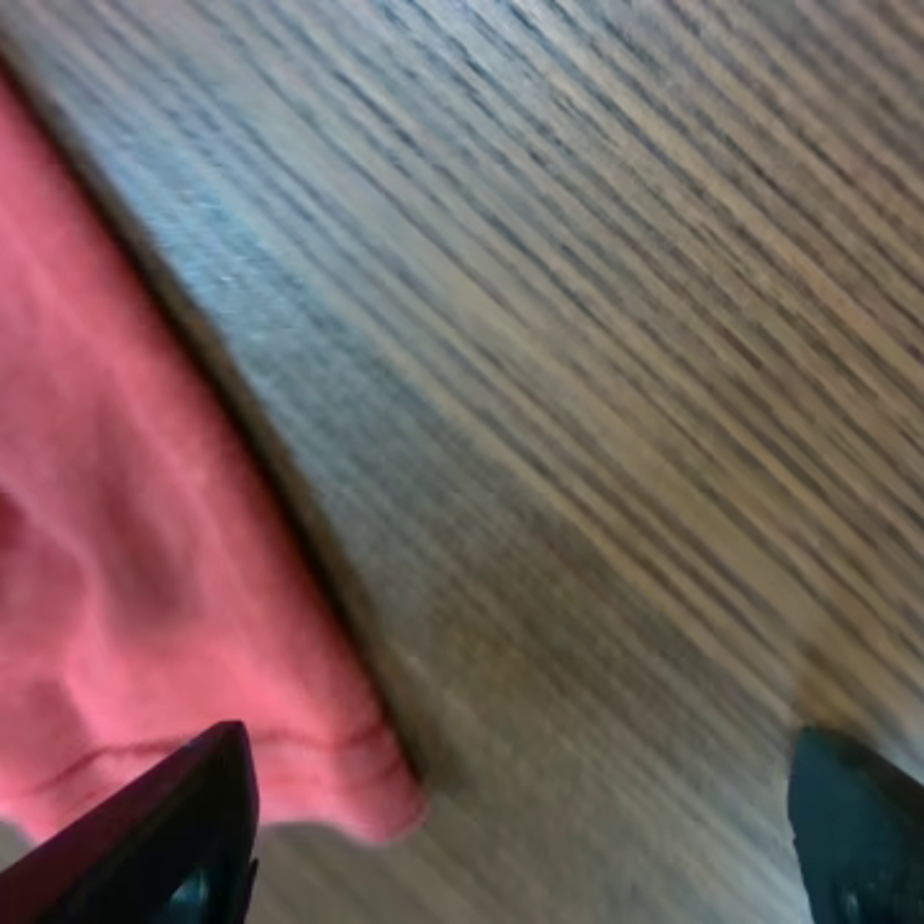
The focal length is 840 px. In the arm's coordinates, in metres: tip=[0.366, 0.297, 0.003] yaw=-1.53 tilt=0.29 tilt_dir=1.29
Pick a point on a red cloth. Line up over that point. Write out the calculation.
Red cloth: at (21, 591)
Going straight down, the gripper lands at: (570, 694)
Error right in the image ~ -0.087 m
Error up in the image ~ 0.003 m
Image right, in the arm's axes = (cos(yaw), sin(yaw)) = (cos(-1.53), sin(-1.53)) = (0.041, -0.999)
Image up, in the arm's axes = (-sin(yaw), cos(yaw)) = (0.999, 0.041)
Move = error right * image right + error up * image up = -0.087 * (0.041, -0.999) + 0.003 * (0.999, 0.041) = (-0.001, 0.087) m
Target = tip + move = (0.366, 0.297) + (-0.001, 0.087) = (0.365, 0.384) m
Distance to move = sqrt((-0.001)**2 + 0.087**2) = 0.087 m
Lined up to begin with (within 0.02 m)? 0.087 >= 0.02, so no
